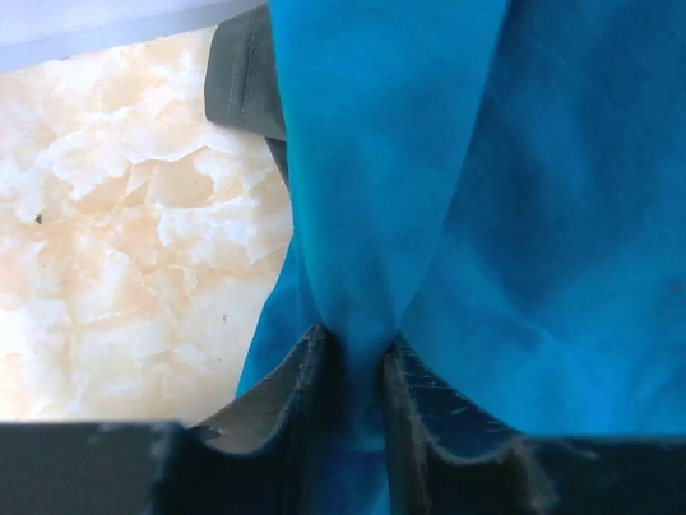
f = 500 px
### Does the spot at pixel (139,407) lie farther from the camera than the spot at pixel (536,194)? (Y/N)
Y.

### Which sits further from the lens, the spot at pixel (624,264) or the spot at pixel (259,89)?
The spot at pixel (259,89).

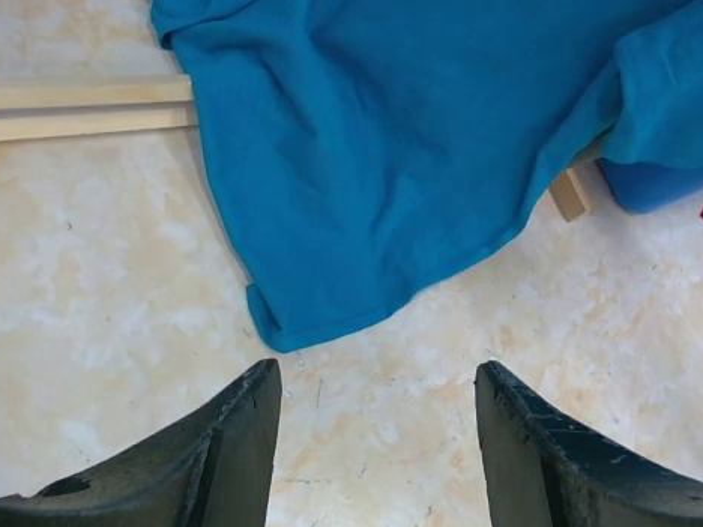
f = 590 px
### Does the spot at pixel (637,66) lie farther from the camera than the spot at pixel (401,212)? (Y/N)
N.

### Which sits further from the lens, the spot at pixel (540,143) or the spot at pixel (434,364)?
The spot at pixel (434,364).

